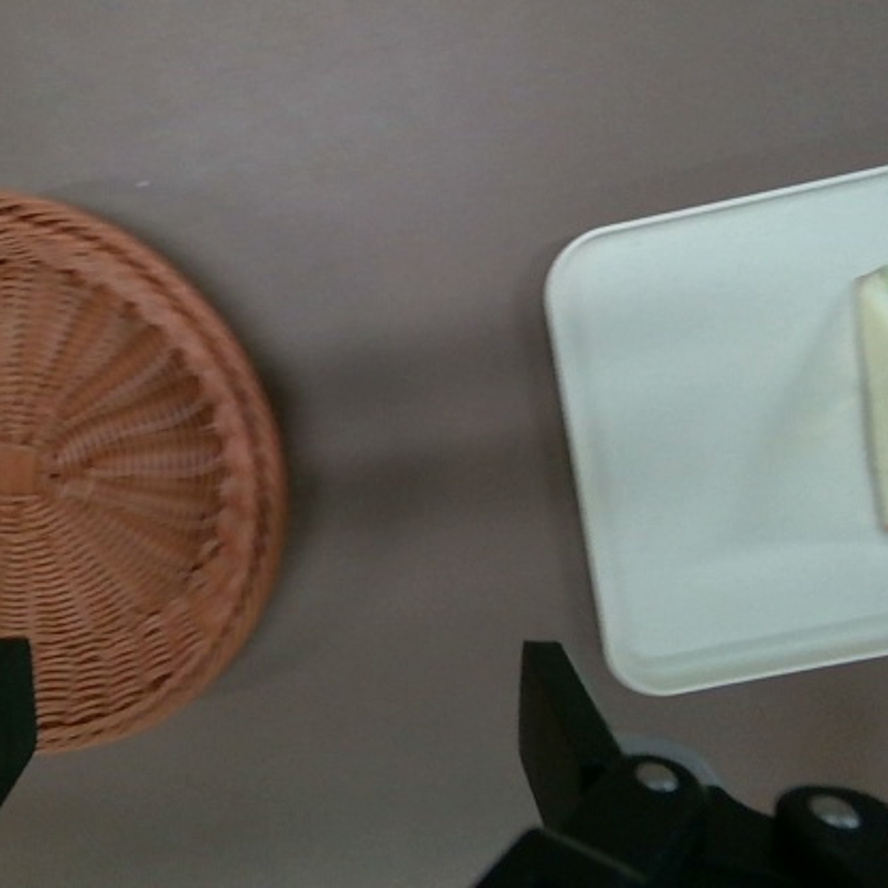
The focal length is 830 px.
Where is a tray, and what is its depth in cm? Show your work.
Location: (746, 562)
Endpoints: (776, 190), (860, 658)
Apparent size = √((860 − 776)² + (658 − 190)²) = 475 px
True size ≈ 26.7 cm
Distance = focal length × true size / apparent size = 830 × 26.7 / 475 = 46.7 cm
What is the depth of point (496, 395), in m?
0.445
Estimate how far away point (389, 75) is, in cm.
41.4
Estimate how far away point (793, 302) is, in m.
0.428
